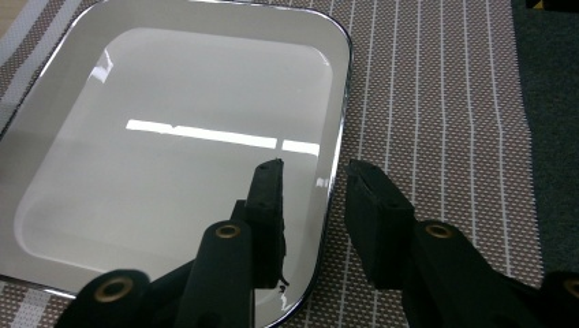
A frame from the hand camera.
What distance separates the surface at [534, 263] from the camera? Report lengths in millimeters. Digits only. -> 122
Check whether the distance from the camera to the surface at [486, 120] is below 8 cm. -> No
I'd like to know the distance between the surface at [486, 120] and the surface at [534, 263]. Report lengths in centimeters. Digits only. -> 6.9
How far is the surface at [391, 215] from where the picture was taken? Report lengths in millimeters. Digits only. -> 70
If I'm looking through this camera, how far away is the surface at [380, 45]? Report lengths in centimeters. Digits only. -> 17.1
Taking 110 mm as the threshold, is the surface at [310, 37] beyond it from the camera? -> Yes
